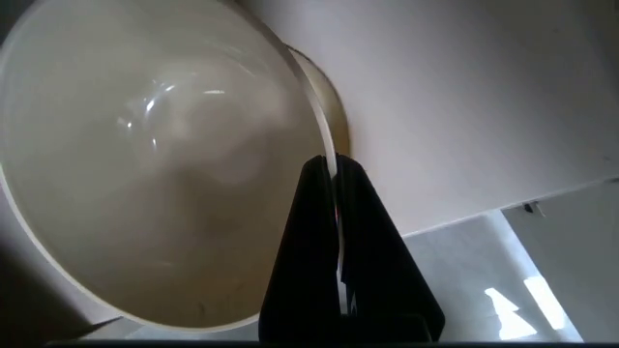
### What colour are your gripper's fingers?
They are black.

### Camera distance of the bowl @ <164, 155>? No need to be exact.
0.20 metres.

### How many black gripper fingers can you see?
Two fingers

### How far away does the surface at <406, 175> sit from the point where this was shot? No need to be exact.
0.21 metres.

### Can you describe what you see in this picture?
My black gripper is pinching the rim of a shiny off-white bowl, with a pale flat surface behind it and a grey, glossy floor beyond.

